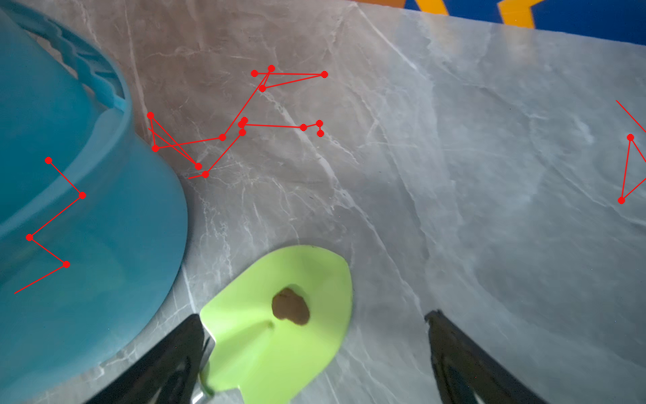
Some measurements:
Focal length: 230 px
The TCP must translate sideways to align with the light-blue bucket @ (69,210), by 3 inches left.
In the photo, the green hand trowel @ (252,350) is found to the left of the gripper.
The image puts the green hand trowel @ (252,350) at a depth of 6 inches.
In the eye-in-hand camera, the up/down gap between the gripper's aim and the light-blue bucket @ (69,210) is 2 inches up.
